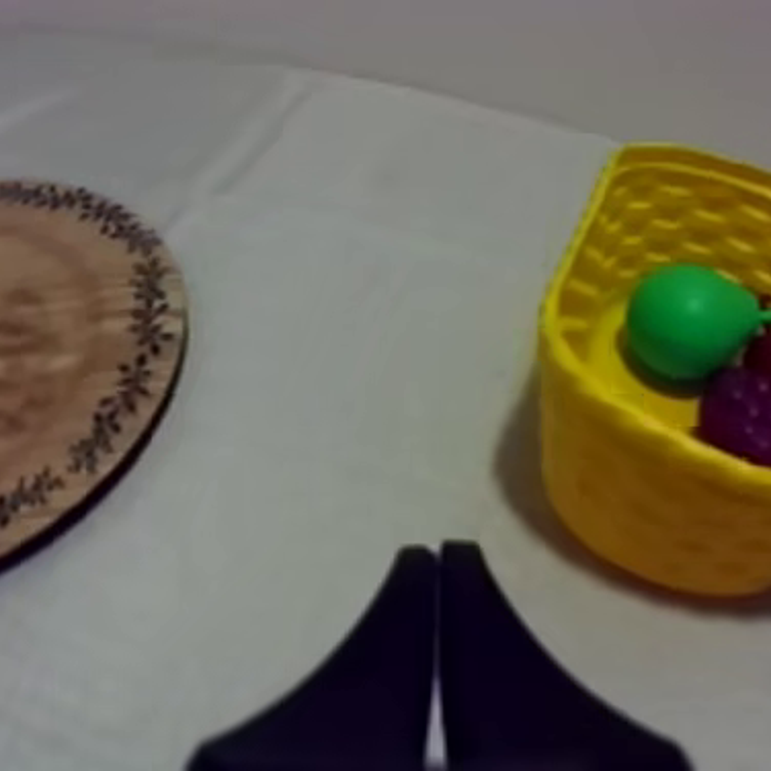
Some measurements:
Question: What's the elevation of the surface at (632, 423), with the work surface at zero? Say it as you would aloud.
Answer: Four inches.

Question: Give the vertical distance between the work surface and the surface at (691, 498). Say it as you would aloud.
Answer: Three inches.

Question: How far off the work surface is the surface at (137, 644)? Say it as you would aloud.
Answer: Zero inches.

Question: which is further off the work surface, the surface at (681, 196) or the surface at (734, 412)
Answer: The surface at (681, 196).

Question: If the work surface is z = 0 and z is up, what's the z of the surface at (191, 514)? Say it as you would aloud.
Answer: Zero inches.

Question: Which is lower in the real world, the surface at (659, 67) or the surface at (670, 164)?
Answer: The surface at (659, 67).

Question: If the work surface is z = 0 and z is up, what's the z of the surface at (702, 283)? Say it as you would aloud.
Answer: Two inches.

